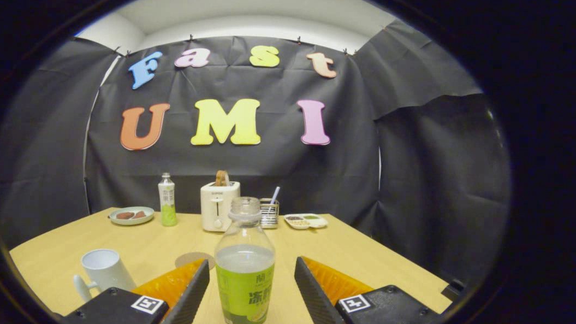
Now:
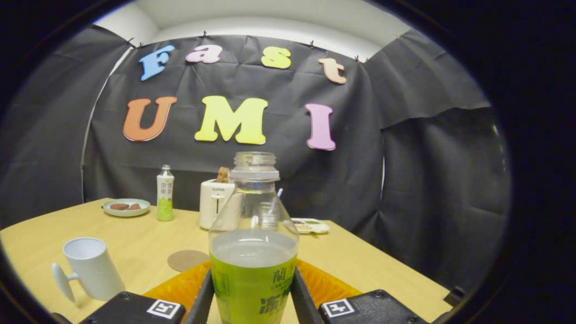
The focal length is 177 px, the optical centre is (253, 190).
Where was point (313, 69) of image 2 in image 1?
[302, 65]
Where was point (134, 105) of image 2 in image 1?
[128, 115]
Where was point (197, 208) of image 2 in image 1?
[199, 212]
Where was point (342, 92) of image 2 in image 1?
[332, 86]
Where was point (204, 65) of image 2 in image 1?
[193, 69]
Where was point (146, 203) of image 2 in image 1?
[150, 210]
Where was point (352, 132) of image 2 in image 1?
[345, 125]
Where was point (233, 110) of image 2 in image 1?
[226, 112]
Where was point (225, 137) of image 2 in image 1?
[221, 140]
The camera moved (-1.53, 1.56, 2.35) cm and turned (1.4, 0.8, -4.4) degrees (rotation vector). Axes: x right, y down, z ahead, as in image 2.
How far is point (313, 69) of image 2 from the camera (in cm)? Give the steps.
Same point in image 1: (302, 65)
Lens distortion: too large to triangulate
Depth ≈ 80.0 cm
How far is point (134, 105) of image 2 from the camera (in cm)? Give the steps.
Same point in image 1: (128, 115)
Lens distortion: too large to triangulate
Depth ≈ 70.1 cm
